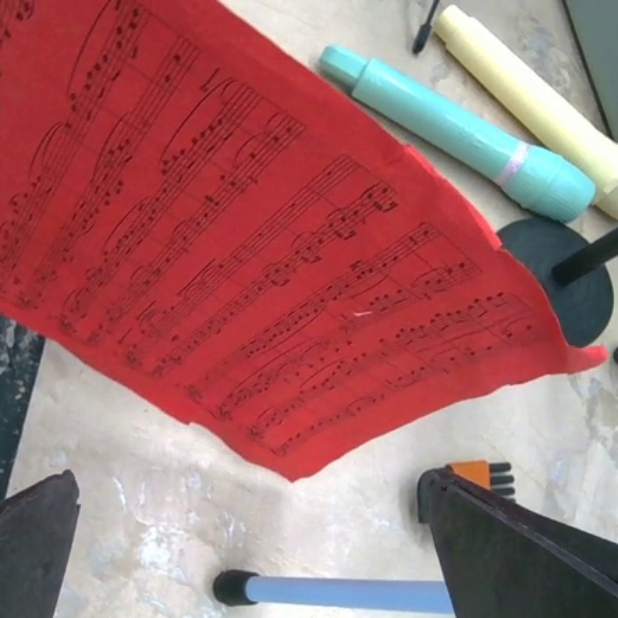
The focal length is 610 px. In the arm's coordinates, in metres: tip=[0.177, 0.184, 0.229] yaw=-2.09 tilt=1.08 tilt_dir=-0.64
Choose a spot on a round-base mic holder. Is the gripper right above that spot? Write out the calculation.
Round-base mic holder: at (543, 242)
Where the gripper would land: (167, 526)
Gap right in the image ≈ 0.275 m
Gap up in the image ≈ 0.207 m
Image right, in the arm's axes = (cos(yaw), sin(yaw)) = (cos(-2.09), sin(-2.09)) = (-0.496, -0.868)
Image up, in the arm's axes = (-sin(yaw), cos(yaw)) = (0.868, -0.496)
Move = gap right × image right + gap up × image up = 0.275 × (-0.496, -0.868) + 0.207 × (0.868, -0.496) = (0.043, -0.341) m
New position = tip + move = (0.177, 0.184) + (0.043, -0.341) = (0.220, -0.157) m
Length of the move = √(0.043² + (-0.341)²) = 0.344 m
Lined up (within 0.02 m)? 0.344 ≥ 0.02, so no
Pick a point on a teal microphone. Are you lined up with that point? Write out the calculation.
Teal microphone: at (539, 180)
Where the gripper would land: (167, 526)
Gap right in the image ≈ 0.266 m
Gap up in the image ≈ 0.250 m
Image right, in the arm's axes = (cos(yaw), sin(yaw)) = (cos(-2.09), sin(-2.09)) = (-0.496, -0.868)
Image up, in the arm's axes = (-sin(yaw), cos(yaw)) = (0.868, -0.496)
Move = gap right × image right + gap up × image up = 0.266 × (-0.496, -0.868) + 0.250 × (0.868, -0.496) = (0.085, -0.355) m
New position = tip + move = (0.177, 0.184) + (0.085, -0.355) = (0.262, -0.171) m
Length of the move = √(0.085² + (-0.355)²) = 0.365 m
Lined up (within 0.02 m)? 0.365 ≥ 0.02, so no
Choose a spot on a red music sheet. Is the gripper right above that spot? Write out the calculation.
Red music sheet: at (121, 170)
Where the gripper would land: (167, 526)
Gap right in the image ≈ -0.038 m
Gap up in the image ≈ 0.106 m
Image right, in the arm's axes = (cos(yaw), sin(yaw)) = (cos(-2.09), sin(-2.09)) = (-0.496, -0.868)
Image up, in the arm's axes = (-sin(yaw), cos(yaw)) = (0.868, -0.496)
Move = gap right × image right + gap up × image up = -0.038 × (-0.496, -0.868) + 0.106 × (0.868, -0.496) = (0.111, -0.020) m
New position = tip + move = (0.177, 0.184) + (0.111, -0.020) = (0.288, 0.164) m
Length of the move = √(0.111² + (-0.020)²) = 0.113 m
Lined up (within 0.02 m)? 0.113 ≥ 0.02, so no
